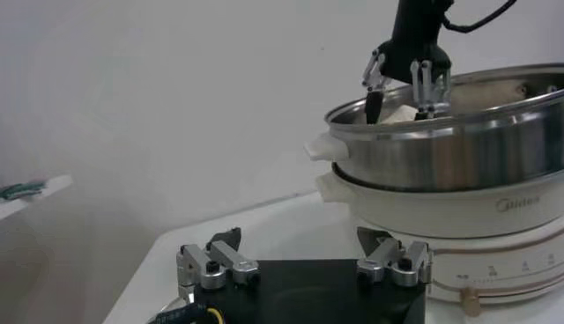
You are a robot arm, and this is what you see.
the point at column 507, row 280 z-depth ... 283 mm
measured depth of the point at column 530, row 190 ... 256 mm
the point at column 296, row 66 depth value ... 642 mm
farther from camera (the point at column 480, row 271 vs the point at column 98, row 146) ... the point at column 98, row 146
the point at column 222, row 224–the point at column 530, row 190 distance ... 565 mm
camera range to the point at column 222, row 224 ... 672 mm
